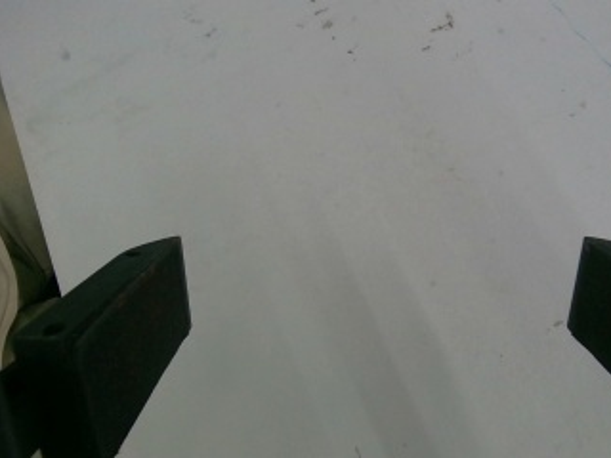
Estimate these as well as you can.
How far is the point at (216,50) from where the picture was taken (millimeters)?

Estimated at 239 millimeters.

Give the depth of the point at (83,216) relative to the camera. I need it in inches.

8.9 inches or so.

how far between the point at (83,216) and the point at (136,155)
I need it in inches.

About 1.6 inches.

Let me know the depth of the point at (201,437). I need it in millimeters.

Around 185 millimeters.

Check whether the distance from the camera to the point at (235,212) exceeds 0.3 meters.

nope

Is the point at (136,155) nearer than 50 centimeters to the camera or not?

yep

